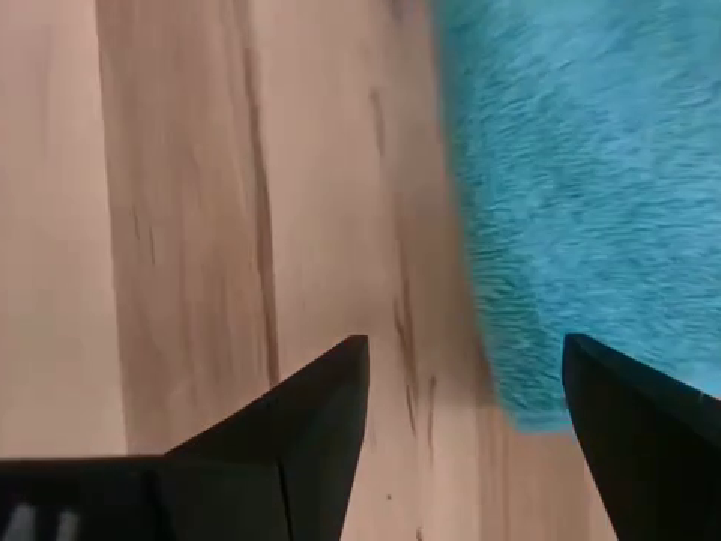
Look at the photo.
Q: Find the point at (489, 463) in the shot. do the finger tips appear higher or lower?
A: Higher.
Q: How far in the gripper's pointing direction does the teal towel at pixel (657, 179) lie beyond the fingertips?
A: ~3.8 centimeters.
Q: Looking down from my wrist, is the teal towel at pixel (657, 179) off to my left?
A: No.
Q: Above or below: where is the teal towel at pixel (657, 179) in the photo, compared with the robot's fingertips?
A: Above.
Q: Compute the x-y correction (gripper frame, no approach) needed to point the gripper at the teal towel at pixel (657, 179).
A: Right: 5.3 centimeters, up: 3.3 centimeters.
